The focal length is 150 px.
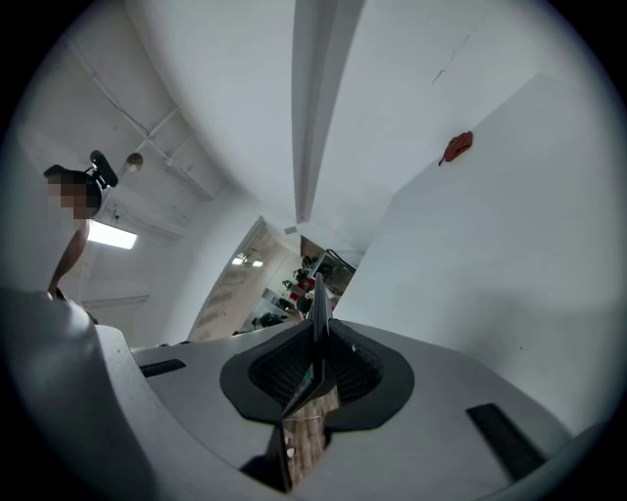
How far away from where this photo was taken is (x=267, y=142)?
800 mm

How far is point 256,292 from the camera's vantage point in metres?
4.947

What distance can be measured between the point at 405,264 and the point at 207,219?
2.506 metres

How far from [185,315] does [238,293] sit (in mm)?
3323

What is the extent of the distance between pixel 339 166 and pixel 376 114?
428 mm

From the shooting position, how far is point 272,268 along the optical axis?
5191 mm

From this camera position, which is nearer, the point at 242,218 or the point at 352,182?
the point at 352,182

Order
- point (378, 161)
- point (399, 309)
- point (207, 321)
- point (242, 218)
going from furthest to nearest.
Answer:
point (207, 321) > point (242, 218) > point (378, 161) > point (399, 309)

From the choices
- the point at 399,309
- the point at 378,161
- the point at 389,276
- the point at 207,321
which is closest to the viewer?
the point at 399,309

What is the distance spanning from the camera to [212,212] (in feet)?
6.418

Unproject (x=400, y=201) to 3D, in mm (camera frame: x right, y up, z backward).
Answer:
(442, 244, -702)

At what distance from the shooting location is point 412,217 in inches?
20.24

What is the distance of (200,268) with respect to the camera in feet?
5.954

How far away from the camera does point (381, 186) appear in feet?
2.737

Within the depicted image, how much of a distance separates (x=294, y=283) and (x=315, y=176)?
4.627 meters

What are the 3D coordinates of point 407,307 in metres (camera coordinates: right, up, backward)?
(0.231, -0.155, -0.327)

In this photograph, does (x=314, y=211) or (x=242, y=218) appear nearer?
(x=314, y=211)

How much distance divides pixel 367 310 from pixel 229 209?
227.2 cm

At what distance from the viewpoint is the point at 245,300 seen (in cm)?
479.8

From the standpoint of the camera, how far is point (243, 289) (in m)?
4.875

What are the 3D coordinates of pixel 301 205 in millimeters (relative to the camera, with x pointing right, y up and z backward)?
(-176, 475, -1655)

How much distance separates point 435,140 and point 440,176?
158 mm

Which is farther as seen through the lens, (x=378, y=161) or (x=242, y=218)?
(x=242, y=218)
